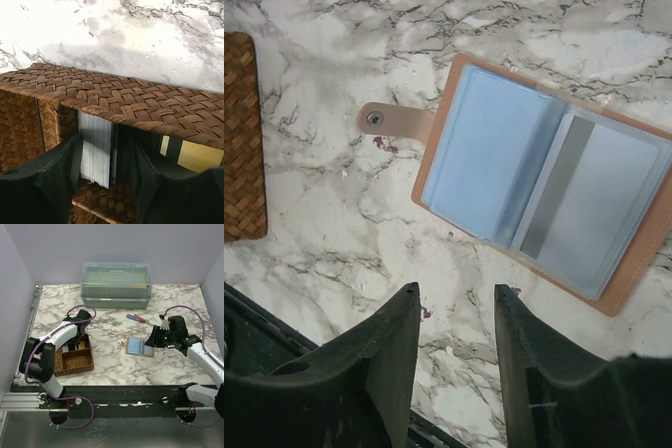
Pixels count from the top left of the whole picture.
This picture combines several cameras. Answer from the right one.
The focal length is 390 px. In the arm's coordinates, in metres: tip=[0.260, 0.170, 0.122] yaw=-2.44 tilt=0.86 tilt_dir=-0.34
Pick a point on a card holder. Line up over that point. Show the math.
Card holder: at (558, 194)
Spot straight below the gripper: (546, 250)
Gap right in the picture ~ 0.008 m
Gap up in the picture ~ 0.034 m
Picture right, in the arm's axes = (cos(yaw), sin(yaw)) = (cos(-2.44), sin(-2.44)) = (-0.764, -0.645)
Picture up, in the arm's axes = (-sin(yaw), cos(yaw)) = (0.645, -0.764)
Move = gap right * picture right + gap up * picture up = 0.008 * (-0.764, -0.645) + 0.034 * (0.645, -0.764) = (0.016, -0.031) m
Target = tip + move = (0.260, 0.170) + (0.016, -0.031) = (0.276, 0.139) m
Length of the move = sqrt(0.016**2 + (-0.031)**2) = 0.035 m
Already lined up (within 0.02 m)? 0.035 >= 0.02, so no
